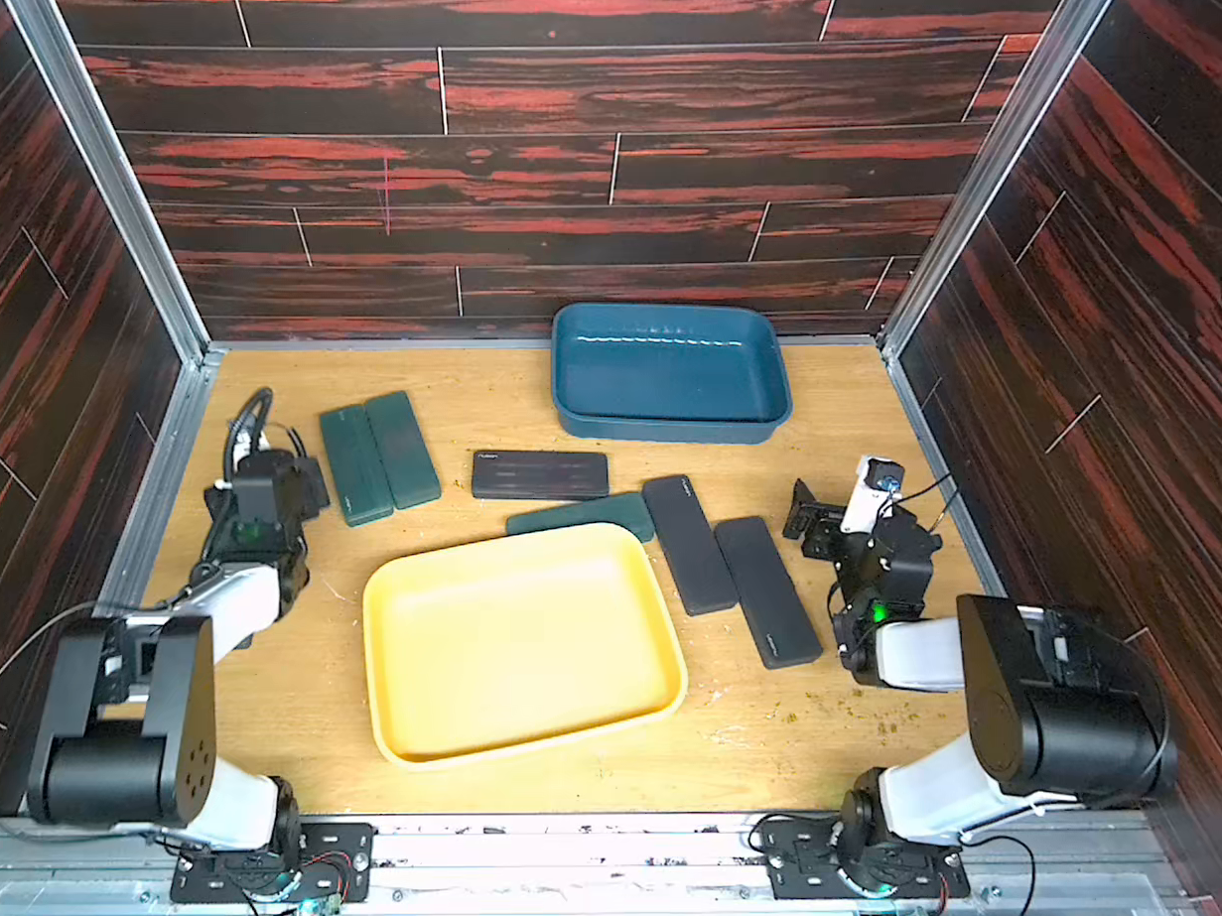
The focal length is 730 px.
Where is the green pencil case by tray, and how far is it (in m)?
(630, 508), 1.029 m
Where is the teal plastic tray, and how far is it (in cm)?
(685, 375), 116.6 cm
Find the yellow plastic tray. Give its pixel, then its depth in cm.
(512, 644), 88.7 cm
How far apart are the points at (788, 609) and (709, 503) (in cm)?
18.6
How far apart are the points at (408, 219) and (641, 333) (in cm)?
43.0
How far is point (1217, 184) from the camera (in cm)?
68.7
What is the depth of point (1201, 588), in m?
0.702
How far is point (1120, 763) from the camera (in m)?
0.443
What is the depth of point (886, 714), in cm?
84.8
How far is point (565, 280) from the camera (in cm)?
115.7
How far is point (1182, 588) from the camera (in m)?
0.721
